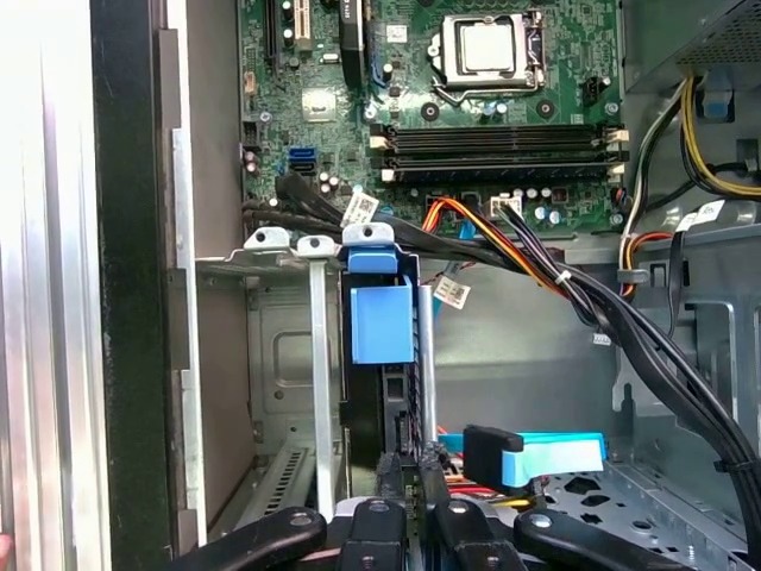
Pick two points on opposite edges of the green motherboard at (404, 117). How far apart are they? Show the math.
Physical size ~ 24.2 cm
Edges: (243, 117), (620, 117)
Apparent size = 620 - 243 = 377 px
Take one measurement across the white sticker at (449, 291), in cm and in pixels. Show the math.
Physical size ~ 1.7 cm
Edges: (437, 286), (466, 299)
Apparent size = sqrt((466 - 437)**2 + (299 - 286)**2) = 32 px
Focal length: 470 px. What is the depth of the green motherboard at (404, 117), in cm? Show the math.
Distance from the camera = focal length * physical size / apparent size = 470 * 24.2 / 377 = 30.2 cm
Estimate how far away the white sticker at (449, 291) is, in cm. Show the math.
Distance from the camera = focal length * physical size / apparent size = 470 * 1.7 / 32 = 25.0 cm
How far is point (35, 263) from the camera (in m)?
0.311
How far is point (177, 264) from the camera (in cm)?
14.7
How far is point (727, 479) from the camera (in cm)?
22.7
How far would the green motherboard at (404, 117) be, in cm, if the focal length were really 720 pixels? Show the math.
Distance from the camera = focal length * physical size / apparent size = 720 * 24.2 / 377 = 46.2 cm
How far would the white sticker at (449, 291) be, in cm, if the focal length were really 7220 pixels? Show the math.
Distance from the camera = focal length * physical size / apparent size = 7220 * 1.7 / 32 = 383.6 cm
